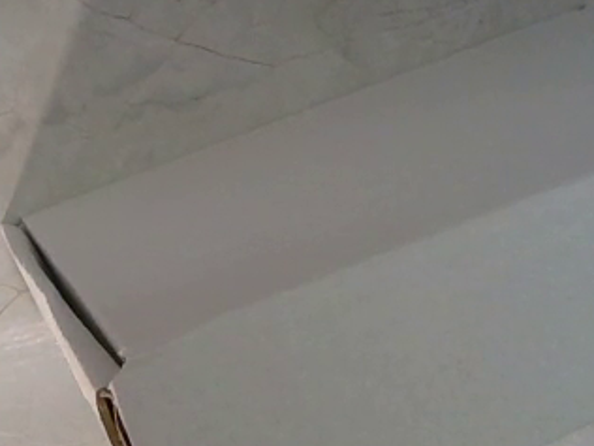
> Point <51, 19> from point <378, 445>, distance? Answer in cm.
14.1cm.
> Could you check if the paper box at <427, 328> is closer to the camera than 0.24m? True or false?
True.
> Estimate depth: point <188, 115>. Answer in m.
0.209m.
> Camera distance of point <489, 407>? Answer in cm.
10.1cm.
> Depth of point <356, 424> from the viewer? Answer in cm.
9.6cm.
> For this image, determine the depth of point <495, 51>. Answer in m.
0.241m.
